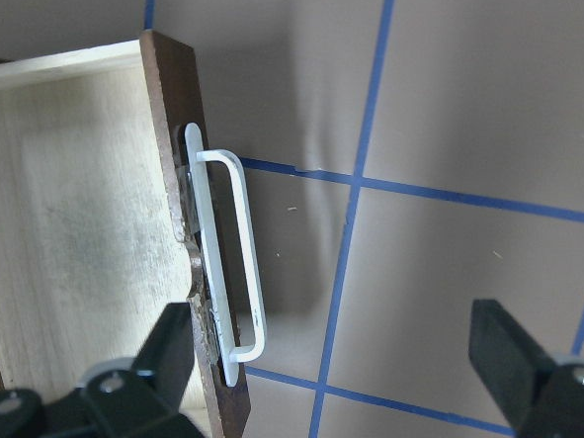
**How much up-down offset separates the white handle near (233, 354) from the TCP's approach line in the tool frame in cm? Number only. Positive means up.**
-11.6

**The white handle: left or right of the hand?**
left

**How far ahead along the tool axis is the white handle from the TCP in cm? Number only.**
16.9

